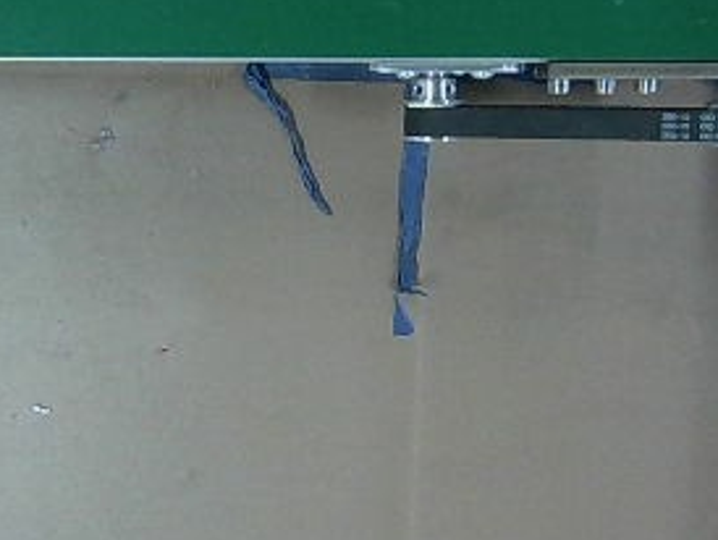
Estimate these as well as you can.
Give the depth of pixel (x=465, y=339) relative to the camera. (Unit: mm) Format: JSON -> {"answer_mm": 472}
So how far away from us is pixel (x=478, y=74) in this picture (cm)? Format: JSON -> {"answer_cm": 39.1}
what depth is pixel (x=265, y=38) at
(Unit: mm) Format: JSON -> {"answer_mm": 380}
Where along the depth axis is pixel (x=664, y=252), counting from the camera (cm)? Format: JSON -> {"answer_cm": 47.0}
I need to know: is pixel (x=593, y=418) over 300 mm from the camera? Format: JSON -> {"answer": true}
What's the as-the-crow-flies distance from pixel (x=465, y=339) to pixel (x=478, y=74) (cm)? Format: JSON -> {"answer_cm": 12.1}
